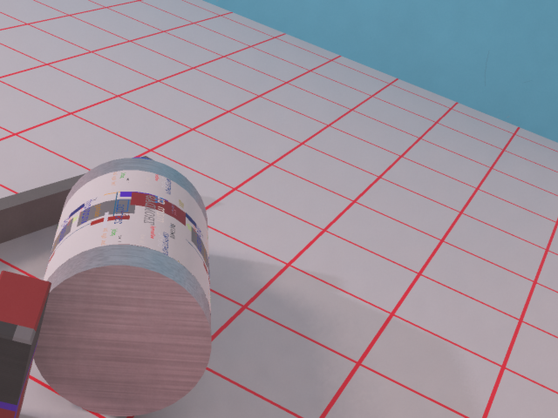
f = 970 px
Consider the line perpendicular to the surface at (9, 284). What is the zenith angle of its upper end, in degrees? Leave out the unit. 0
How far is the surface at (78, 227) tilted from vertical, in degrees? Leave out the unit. 41
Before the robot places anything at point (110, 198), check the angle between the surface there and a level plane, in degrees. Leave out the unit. 26
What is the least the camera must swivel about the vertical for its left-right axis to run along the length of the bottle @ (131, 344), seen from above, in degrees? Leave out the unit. 85
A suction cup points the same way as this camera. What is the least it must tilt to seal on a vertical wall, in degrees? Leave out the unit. 24
